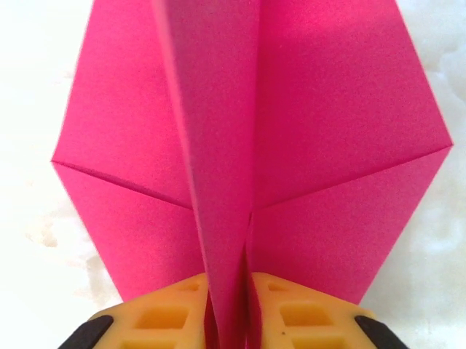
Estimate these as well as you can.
- Give me the fingertip distance to the paper at pixel column 243, row 137. [cm] Return JSON.
- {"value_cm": 5.0}
